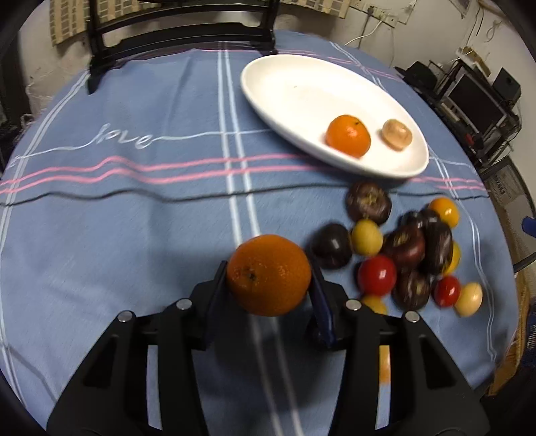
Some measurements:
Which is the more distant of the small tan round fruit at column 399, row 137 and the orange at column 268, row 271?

The small tan round fruit.

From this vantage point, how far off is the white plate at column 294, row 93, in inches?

About 9 in.

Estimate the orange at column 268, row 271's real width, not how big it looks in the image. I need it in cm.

About 4 cm.

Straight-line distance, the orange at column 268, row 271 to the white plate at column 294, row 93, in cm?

About 24 cm.

